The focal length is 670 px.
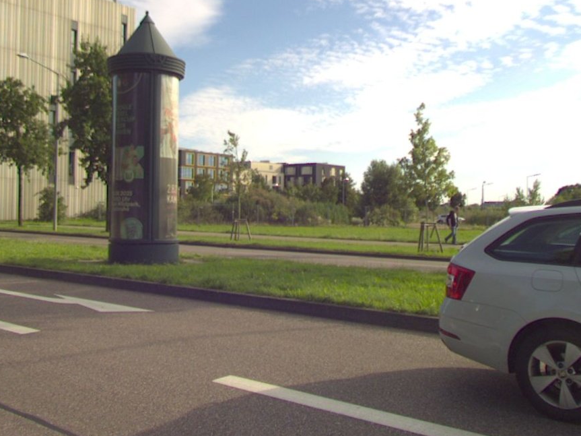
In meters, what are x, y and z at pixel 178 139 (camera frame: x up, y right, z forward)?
(1.66, -2.49, 14.54)

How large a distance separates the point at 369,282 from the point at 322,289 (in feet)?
3.85

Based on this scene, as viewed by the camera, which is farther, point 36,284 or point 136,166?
point 136,166

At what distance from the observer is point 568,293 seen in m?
4.58

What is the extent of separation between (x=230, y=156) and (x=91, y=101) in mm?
8773

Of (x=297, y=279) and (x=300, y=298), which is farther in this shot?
(x=297, y=279)

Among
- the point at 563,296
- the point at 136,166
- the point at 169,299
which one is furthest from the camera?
the point at 136,166

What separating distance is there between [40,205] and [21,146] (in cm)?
2576

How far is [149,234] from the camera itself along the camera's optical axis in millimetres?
13883

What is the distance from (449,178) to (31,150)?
27773 mm

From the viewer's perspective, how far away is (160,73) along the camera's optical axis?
548 inches

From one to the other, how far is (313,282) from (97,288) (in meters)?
3.75

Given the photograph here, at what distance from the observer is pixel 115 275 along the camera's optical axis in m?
11.7

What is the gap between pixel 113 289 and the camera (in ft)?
37.1

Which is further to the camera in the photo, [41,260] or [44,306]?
[41,260]

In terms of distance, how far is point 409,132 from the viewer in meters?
24.6

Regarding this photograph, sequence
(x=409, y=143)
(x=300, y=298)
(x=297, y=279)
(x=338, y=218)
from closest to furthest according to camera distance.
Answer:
(x=300, y=298) → (x=297, y=279) → (x=409, y=143) → (x=338, y=218)

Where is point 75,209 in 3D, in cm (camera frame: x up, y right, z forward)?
(89, -2243, 6841)

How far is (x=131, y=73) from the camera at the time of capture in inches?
543

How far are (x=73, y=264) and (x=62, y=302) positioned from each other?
12.8ft

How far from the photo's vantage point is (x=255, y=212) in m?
69.6

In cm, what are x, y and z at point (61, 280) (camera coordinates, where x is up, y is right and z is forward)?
(-112, -425, 1227)

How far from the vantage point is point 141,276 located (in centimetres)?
1131
